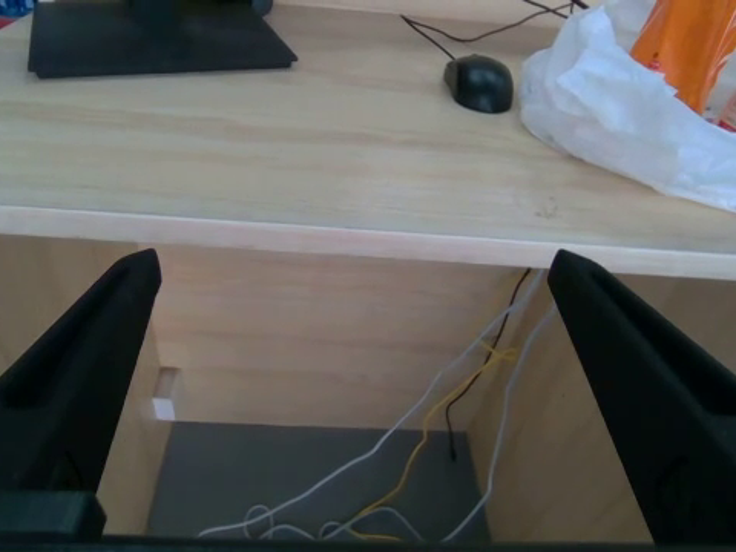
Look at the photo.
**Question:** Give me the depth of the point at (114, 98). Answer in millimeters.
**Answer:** 355 mm

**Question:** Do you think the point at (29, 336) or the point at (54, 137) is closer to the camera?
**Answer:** the point at (54, 137)

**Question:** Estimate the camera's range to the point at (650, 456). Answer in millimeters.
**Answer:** 95 mm

